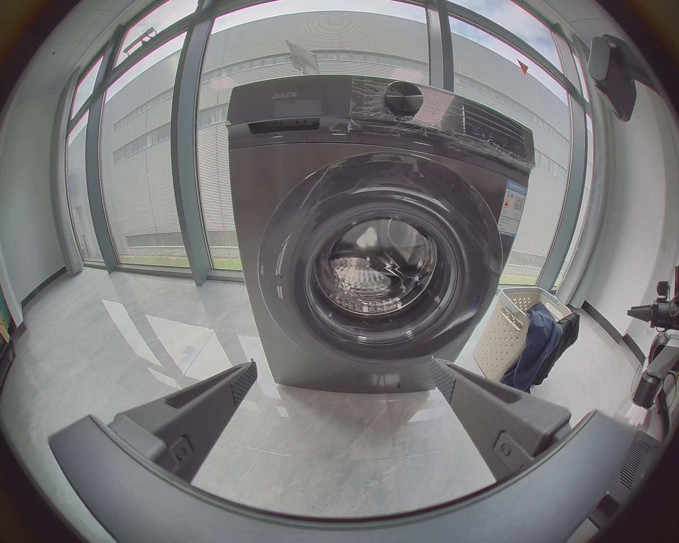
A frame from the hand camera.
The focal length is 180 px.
Judging by depth only, is the spot at [346, 392] nearer to the viewer than the spot at [401, 317]? True or false? Answer: False
Along the viewing direction, how far away is the spot at [283, 402], in millimeters? Answer in a sentence. Answer: That's 533 millimetres.
Okay, the spot at [340, 211] versus the spot at [445, 348]: which one's closer to the camera? Answer in a sentence. Answer: The spot at [340, 211] sits closer.
Tell me how far it is between the spot at [308, 190] and the spot at [401, 317]. In millimeters, please. Tell me briefly. Answer: Just about 344 millimetres.
More than 100 millimetres between the camera and the spot at [429, 229]? True or false? Answer: True
